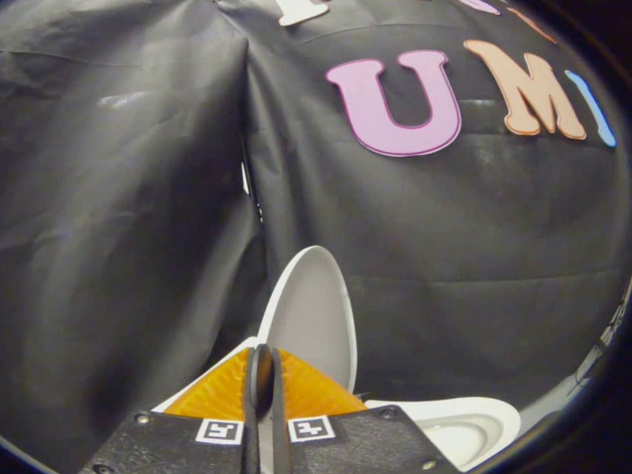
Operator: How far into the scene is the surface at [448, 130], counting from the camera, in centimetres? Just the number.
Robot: 46.5
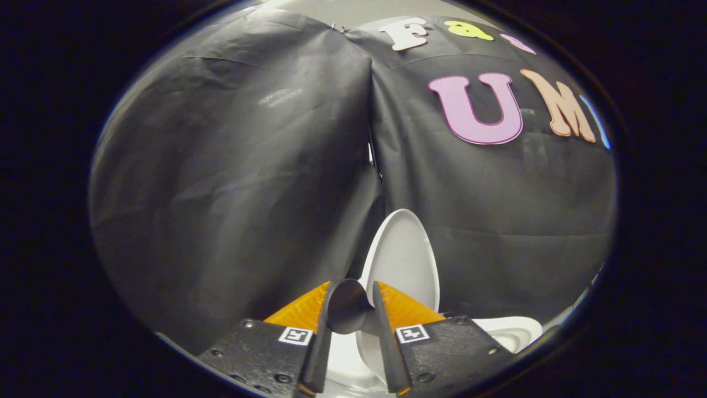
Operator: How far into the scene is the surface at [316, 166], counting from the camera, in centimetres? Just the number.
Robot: 35.1
